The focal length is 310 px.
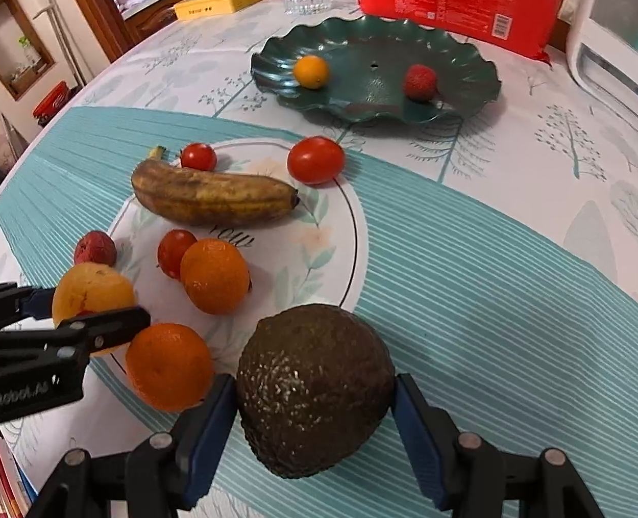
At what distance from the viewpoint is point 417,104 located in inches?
9.17

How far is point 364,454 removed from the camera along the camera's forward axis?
130 millimetres

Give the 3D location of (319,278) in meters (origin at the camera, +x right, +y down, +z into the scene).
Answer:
(0.000, 0.011, 0.176)

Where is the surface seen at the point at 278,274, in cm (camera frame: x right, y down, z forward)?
(-2.4, 0.9, 18.0)

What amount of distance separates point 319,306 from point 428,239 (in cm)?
9.5

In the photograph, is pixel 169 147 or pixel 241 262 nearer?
pixel 241 262

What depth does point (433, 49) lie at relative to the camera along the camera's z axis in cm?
28.1

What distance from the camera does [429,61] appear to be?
0.889 ft

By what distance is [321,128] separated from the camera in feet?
0.776

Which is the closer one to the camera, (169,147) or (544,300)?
(544,300)

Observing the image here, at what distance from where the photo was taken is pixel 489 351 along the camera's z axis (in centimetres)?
14.7

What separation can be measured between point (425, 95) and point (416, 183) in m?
0.089

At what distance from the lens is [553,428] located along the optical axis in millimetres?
120

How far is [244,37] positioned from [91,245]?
0.372 meters

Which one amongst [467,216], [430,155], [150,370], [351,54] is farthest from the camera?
[351,54]

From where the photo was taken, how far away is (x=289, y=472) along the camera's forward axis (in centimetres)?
9.4

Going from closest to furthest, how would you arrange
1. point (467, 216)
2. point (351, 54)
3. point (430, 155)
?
point (467, 216)
point (430, 155)
point (351, 54)

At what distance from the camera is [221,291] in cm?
14.9

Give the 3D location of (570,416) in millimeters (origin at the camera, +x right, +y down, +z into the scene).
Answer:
(150, 86, 120)

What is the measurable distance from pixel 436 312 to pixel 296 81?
0.775 ft

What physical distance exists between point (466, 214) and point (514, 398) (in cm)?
11.7

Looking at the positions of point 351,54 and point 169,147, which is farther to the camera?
point 351,54
